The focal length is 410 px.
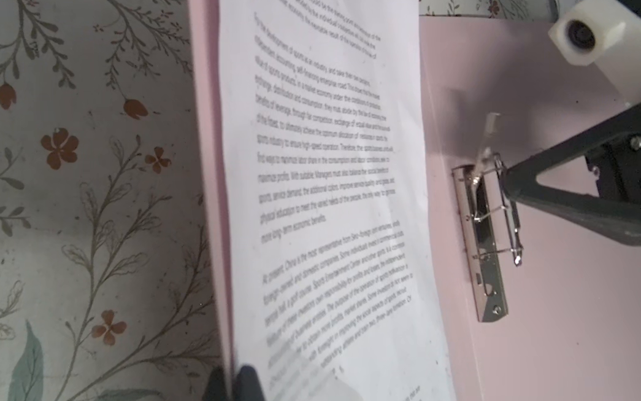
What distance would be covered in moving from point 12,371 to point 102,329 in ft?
0.121

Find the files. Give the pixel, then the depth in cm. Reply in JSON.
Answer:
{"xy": [329, 169], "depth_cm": 16.9}

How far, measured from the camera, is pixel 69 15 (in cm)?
17.1

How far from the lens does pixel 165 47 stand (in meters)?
0.198

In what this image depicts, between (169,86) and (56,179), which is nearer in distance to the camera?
(56,179)

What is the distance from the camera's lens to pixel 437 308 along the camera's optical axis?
0.942 ft

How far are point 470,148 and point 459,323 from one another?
0.365 feet

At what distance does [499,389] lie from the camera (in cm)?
31.6

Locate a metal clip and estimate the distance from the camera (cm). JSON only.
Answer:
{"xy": [489, 245], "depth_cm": 31.0}

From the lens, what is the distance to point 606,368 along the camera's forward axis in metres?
0.387

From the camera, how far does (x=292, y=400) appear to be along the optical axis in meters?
0.116

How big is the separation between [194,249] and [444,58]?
0.736 ft

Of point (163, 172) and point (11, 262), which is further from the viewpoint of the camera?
point (163, 172)

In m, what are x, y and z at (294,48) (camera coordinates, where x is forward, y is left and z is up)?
(0.147, 0.010, 0.052)

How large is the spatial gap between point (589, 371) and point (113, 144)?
1.236 feet

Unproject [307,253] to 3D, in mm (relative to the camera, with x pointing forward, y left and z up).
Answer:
(139, 6, -16)

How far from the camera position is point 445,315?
29.1cm

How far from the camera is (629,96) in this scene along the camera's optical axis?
29.0 cm

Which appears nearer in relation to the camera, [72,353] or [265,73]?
[265,73]
